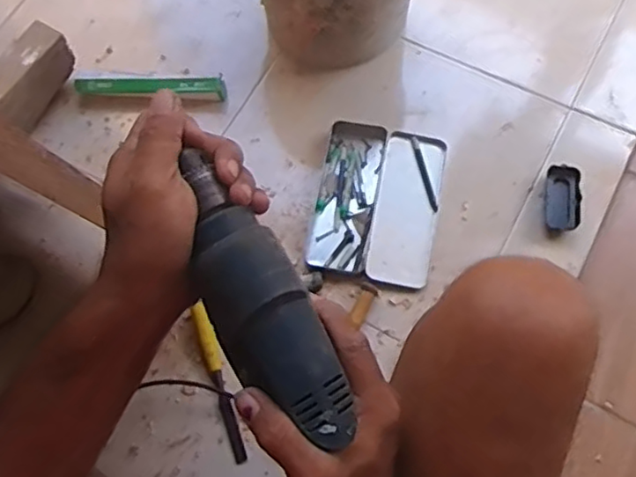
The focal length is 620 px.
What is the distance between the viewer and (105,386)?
398 mm

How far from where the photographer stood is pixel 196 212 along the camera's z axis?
0.383m

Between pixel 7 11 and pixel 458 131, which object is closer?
pixel 458 131

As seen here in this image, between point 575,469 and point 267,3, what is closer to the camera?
point 575,469

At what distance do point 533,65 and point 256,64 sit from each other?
49.2cm

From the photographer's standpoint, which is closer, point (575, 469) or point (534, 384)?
point (534, 384)

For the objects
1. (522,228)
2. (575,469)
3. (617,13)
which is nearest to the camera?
(575,469)

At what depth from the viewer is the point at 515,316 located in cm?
40.6

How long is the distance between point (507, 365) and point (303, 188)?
65.6 centimetres

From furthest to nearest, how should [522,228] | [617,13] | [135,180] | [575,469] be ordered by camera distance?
[617,13]
[522,228]
[575,469]
[135,180]

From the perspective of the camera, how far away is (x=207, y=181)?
395 mm

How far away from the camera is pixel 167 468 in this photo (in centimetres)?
88.0

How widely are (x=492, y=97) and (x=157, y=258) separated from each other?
2.789 feet

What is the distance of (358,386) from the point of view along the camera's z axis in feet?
1.312

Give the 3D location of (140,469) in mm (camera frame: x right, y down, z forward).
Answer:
(-251, 327, 883)

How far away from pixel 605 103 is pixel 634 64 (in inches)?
4.01

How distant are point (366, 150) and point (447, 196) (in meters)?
0.153

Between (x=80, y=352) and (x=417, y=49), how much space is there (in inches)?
34.80

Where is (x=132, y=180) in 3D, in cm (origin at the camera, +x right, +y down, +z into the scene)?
(-11.1, -3.4, 37.3)

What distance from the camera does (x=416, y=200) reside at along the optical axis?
999mm

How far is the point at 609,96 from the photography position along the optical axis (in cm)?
106.2

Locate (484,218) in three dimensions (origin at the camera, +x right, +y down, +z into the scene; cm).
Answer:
(26.2, -3.1, 98.6)

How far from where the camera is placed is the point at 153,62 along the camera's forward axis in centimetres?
115.0
